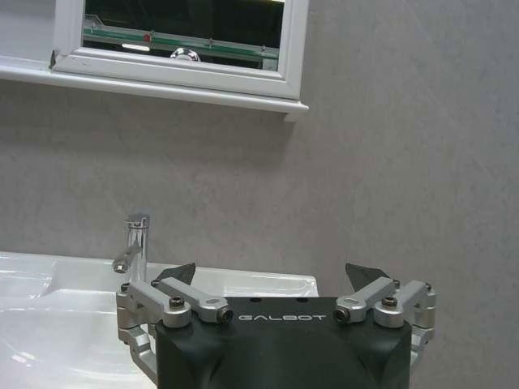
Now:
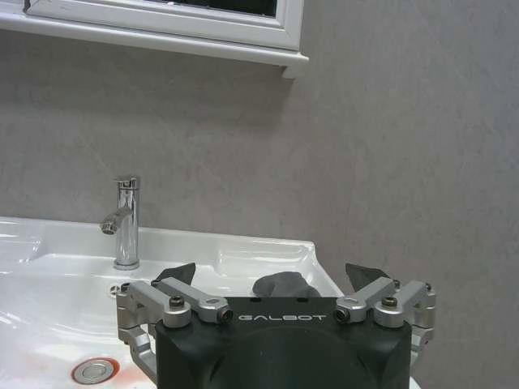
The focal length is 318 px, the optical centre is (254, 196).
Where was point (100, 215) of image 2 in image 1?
[111, 252]
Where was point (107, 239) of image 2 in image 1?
[118, 276]
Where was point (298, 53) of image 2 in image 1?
[299, 101]
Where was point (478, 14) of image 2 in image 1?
[464, 62]
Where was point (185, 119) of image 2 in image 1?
[192, 160]
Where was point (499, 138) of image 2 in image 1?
[491, 176]
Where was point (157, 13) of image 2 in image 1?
[168, 67]
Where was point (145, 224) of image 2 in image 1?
[153, 259]
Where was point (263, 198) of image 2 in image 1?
[266, 234]
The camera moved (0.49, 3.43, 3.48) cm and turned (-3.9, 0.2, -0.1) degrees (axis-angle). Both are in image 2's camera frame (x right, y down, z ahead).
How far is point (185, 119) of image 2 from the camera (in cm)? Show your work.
Same point in image 1: (192, 160)
Lens distortion: small
Corrected for the turn = (192, 160) rotated by (3.9, -0.2, 0.1) degrees = (190, 138)
Disparity in y = 138 - 119 = 19 px
Pixels from centre = 138 - 196 = -58 px
Depth = (focal length * move down - pixels from centre * move ahead) / disparity = (318 * 3.43 - (-58) * 3.48) / 19 = (1090.74 - (-201.84)) / 19 = 1292.58 / 19 = 68.0 cm
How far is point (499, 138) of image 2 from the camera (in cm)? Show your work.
Same point in image 1: (491, 176)
Lens distortion: small
Corrected for the turn = (491, 176) rotated by (3.9, -0.2, 0.1) degrees = (491, 155)
Disparity in y = 155 - 138 = 17 px
Pixels from centre = 155 - 196 = -41 px
Depth = (focal length * move down - pixels from centre * move ahead) / disparity = (318 * 3.43 - (-41) * 3.48) / 17 = (1090.74 - (-142.68)) / 17 = 1233.42 / 17 = 72.6 cm
